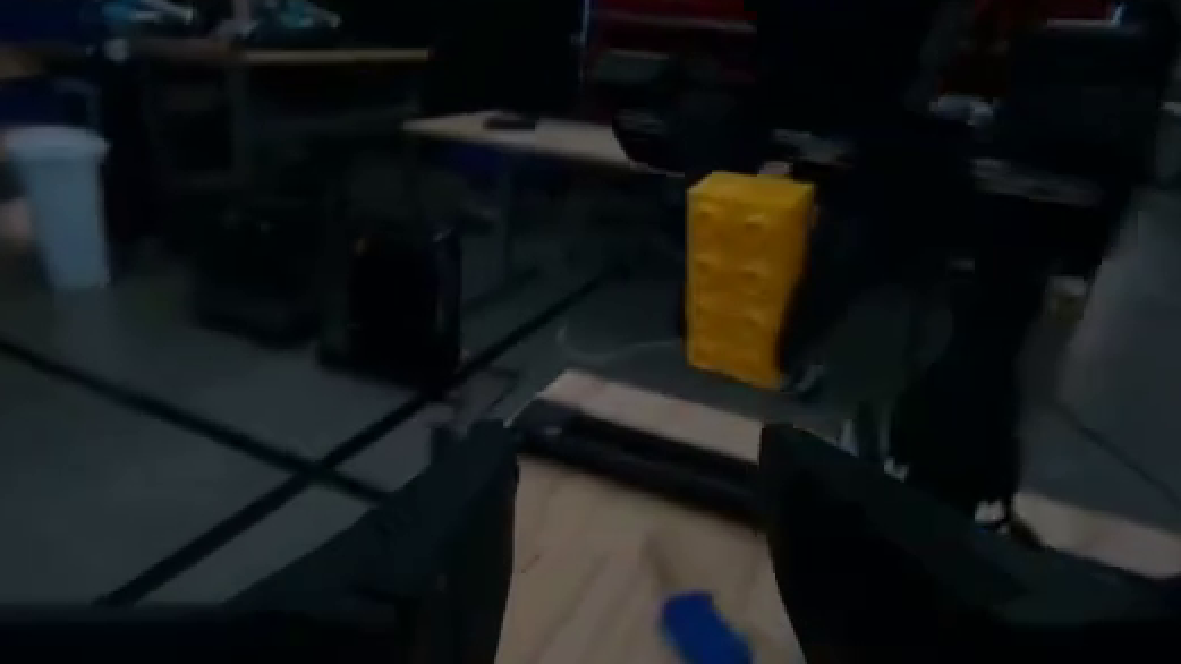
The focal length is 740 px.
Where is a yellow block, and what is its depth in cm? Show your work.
Pixel: (751, 275)
Endpoints: (736, 380), (755, 175)
Size in the image = sqrt((755 - 736)^2 + (380 - 175)^2) = 206 px
Physical size ≈ 6.4 cm
Distance = focal length * physical size / size in the image = 740 * 6.4 / 206 = 23.0 cm
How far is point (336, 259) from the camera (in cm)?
252.7
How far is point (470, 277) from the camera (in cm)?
343.4
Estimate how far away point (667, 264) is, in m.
3.766
